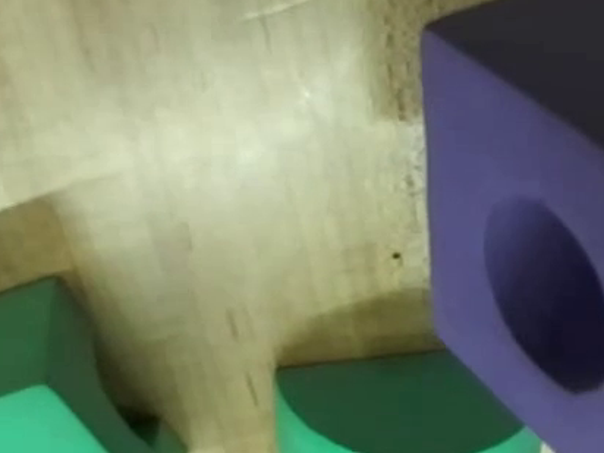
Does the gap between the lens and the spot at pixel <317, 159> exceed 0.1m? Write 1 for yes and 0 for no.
1

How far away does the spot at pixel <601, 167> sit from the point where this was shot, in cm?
15.9cm

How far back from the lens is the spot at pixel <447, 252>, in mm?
220mm

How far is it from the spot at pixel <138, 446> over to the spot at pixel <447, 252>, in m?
0.108m

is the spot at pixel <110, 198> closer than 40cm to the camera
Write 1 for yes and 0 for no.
1

